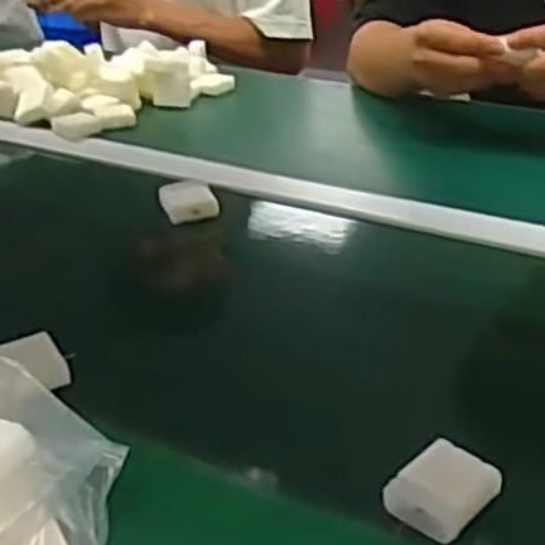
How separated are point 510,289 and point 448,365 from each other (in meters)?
0.137

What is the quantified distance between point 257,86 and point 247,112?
0.114ft

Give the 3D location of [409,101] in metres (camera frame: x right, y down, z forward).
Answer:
(0.154, -0.191, 1.010)

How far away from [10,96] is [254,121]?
269 millimetres

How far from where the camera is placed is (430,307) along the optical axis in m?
1.211

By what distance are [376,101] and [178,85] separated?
0.734 ft

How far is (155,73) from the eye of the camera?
1.045m

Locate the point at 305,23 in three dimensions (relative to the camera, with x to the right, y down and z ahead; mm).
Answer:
(48, -346, 1272)

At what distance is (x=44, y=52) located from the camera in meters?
1.057

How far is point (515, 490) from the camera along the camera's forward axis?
3.912 ft

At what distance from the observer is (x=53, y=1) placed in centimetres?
124.5

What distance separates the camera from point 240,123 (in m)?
1.101

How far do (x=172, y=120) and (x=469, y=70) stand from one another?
14.30 inches

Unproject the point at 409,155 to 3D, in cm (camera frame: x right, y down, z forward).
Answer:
(15.6, -13.2, 102.3)

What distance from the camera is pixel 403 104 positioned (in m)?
1.014

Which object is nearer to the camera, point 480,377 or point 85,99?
point 85,99

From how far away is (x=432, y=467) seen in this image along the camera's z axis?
1.491 ft

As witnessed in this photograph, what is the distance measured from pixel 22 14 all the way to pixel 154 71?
69.5 cm

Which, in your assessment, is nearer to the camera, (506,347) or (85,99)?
(85,99)

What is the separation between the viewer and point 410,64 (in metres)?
0.873
